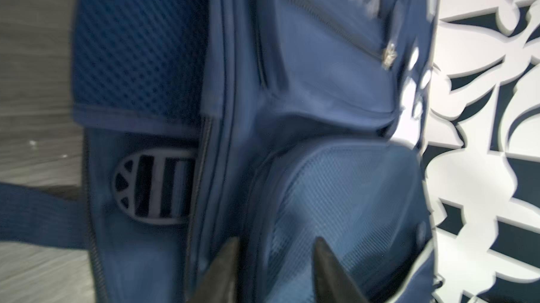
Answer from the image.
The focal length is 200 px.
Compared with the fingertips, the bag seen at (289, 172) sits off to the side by 0.009 meters to the right.
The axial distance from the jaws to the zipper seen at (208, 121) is 0.015 meters.
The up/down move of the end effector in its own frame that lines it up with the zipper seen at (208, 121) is 0.056 meters up.
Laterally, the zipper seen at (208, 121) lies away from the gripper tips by 0.025 meters to the left.
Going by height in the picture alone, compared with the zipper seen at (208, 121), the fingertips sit lower.
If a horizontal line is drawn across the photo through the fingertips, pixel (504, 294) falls below it.
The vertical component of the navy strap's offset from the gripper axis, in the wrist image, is 0.006 meters up.
